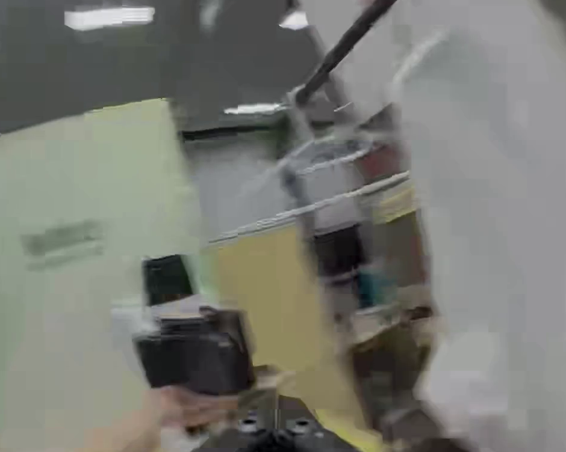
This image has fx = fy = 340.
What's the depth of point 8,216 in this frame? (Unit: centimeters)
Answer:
108.8 centimeters
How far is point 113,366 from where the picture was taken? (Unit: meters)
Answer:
1.107 meters
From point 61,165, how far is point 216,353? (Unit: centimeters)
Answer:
140.9 centimeters
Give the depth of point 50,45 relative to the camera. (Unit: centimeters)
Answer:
402.8 centimeters
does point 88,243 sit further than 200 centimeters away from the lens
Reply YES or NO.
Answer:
NO
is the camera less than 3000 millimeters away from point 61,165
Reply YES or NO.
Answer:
YES
